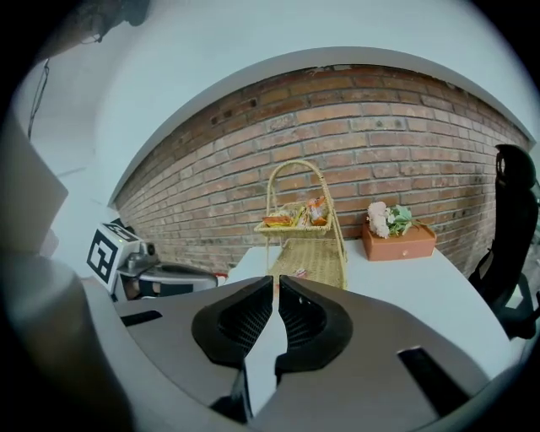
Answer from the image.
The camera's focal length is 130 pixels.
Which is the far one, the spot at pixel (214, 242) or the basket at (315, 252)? the spot at pixel (214, 242)
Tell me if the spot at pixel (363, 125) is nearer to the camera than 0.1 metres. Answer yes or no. no
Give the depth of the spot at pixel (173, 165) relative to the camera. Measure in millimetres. 606 millimetres
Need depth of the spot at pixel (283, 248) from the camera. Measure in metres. 0.469 metres
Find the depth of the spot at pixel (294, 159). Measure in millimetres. 452 millimetres
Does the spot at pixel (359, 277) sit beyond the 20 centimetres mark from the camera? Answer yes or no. yes
